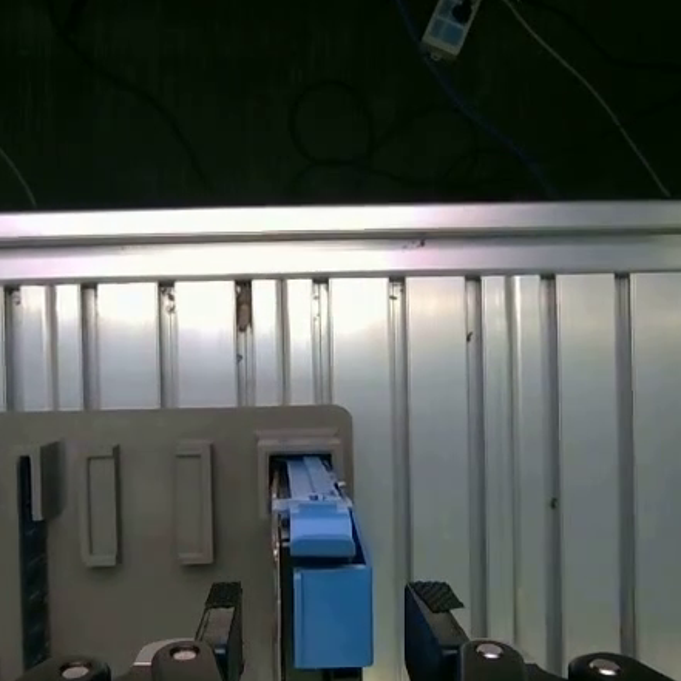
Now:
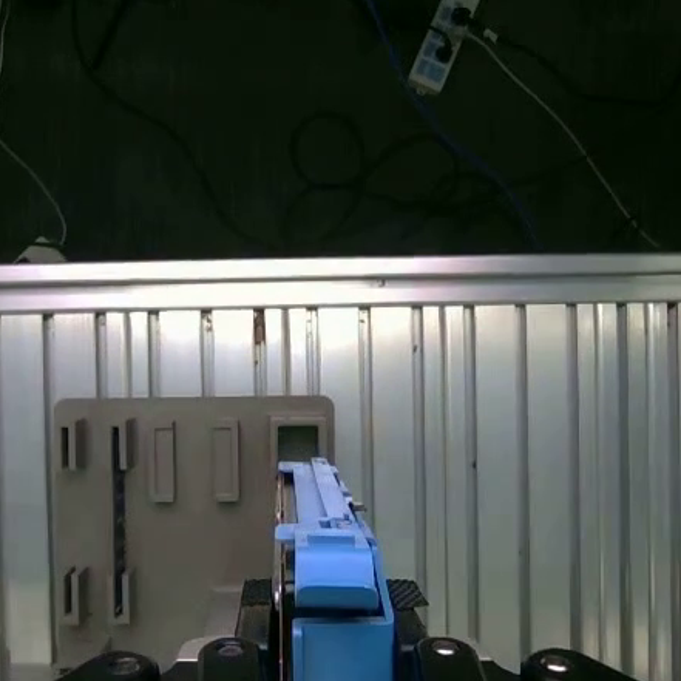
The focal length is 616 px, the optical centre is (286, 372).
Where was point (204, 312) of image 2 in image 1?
[164, 285]
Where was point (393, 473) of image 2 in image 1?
[438, 519]
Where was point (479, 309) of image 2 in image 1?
[562, 280]
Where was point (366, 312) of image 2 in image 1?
[399, 285]
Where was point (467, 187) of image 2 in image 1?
[487, 163]
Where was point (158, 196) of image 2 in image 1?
[140, 175]
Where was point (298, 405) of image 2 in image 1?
[300, 420]
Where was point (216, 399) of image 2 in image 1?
[181, 411]
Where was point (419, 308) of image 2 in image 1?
[476, 278]
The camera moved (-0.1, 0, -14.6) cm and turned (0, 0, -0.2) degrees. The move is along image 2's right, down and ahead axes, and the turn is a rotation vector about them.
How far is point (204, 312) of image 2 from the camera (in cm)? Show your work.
Same point in image 1: (164, 285)
Lens distortion: small
With the camera's turn undone = (164, 285) rotated by (0, 0, 0.2) degrees = (164, 285)
Disparity in x = 164 - 204 = -40 px
Pixels from centre = 164 - 286 = -122 px
Depth = (focal length × move right - pixels from centre × move ahead) / disparity = (616 × (-0.1) - (-122) × (-14.6)) / (-40) = (-61.6 - 1781.2) / (-40) = -1842.8 / (-40) = 46.1 cm
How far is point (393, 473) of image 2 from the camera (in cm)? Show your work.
Same point in image 1: (438, 519)
Lens distortion: small
With the camera's turn undone = (438, 519) rotated by (0, 0, 0.2) degrees = (437, 520)
Disparity in y = 520 - 473 = 47 px
Pixels from centre = 520 - 372 = 148 px
Depth = (focal length × move down - pixels from centre × move ahead) / disparity = (616 × 0 - 148 × (-14.6)) / 47 = (0 - (-2160.8)) / 47 = 2160.8 / 47 = 46.0 cm
